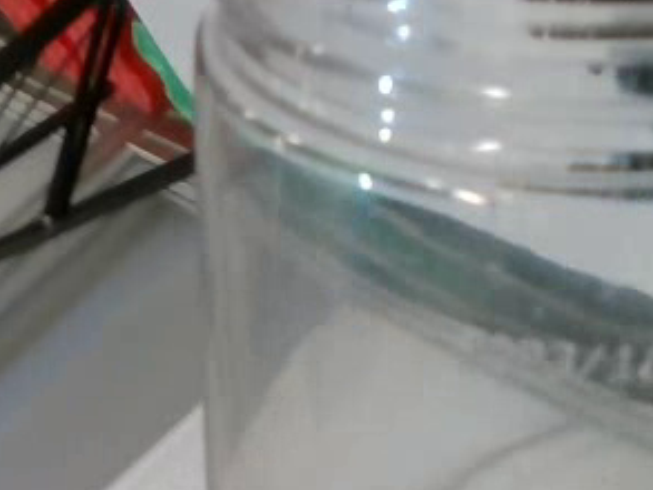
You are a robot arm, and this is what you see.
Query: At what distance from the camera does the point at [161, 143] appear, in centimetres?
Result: Its depth is about 120.6 cm.
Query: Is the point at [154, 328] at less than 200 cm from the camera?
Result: yes
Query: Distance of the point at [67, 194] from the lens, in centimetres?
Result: 92.1 cm.
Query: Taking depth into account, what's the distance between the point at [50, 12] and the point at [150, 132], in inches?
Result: 8.4 in
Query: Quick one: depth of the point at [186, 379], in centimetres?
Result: Estimated at 106.0 cm.
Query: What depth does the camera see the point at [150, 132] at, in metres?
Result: I'd say 1.223 m.
